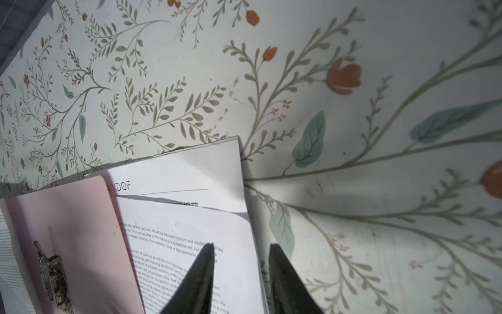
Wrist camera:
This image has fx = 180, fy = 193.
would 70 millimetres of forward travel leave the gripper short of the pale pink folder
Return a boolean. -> true
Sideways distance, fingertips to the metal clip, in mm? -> 304 millimetres left
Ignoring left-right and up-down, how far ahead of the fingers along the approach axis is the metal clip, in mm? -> approximately 118 millimetres
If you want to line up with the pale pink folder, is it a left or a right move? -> left
